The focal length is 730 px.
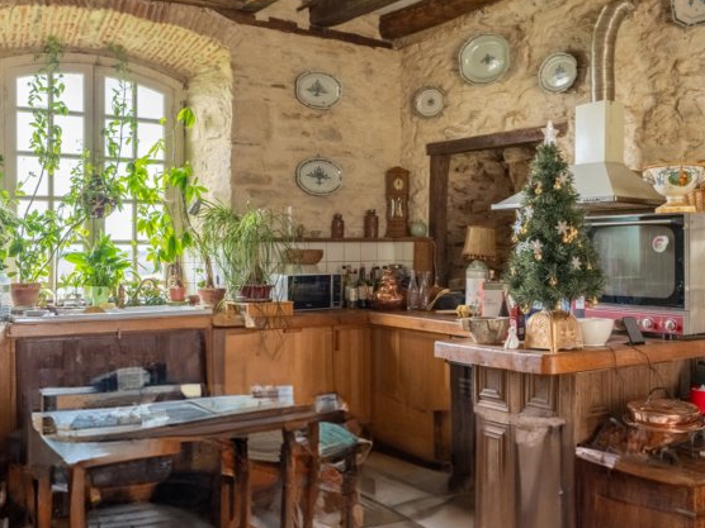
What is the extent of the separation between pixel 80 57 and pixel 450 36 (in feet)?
9.04

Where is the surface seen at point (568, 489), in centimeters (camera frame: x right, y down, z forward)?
(83, 87, 298)

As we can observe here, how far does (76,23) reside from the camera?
4772 mm

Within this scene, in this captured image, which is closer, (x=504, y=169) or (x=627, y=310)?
(x=627, y=310)

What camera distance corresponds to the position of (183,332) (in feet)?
14.6

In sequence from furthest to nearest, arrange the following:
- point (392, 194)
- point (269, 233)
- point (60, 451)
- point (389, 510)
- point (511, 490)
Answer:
point (392, 194) > point (269, 233) > point (389, 510) > point (511, 490) > point (60, 451)

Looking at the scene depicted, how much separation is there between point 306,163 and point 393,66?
1.21 meters

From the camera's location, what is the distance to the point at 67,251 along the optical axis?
4.87 metres

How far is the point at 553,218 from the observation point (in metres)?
3.06

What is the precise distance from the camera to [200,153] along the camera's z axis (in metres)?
5.50

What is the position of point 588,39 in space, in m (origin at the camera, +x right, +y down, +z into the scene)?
(1.48, -1.42, 4.64)

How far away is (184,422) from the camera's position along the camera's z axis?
2.50 m

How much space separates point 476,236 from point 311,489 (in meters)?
2.80

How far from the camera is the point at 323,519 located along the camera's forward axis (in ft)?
12.6

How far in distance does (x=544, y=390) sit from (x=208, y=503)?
1.92 m

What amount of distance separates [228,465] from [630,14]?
3421 millimetres

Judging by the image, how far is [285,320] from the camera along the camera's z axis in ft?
15.6

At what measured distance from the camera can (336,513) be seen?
3.97 m

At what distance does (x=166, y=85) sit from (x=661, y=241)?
371 centimetres

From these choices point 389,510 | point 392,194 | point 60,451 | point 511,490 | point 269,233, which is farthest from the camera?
point 392,194

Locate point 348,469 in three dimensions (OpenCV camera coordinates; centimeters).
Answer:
(-3, 85, 310)

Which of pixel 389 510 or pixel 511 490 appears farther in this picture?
pixel 389 510

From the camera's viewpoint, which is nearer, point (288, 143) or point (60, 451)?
point (60, 451)
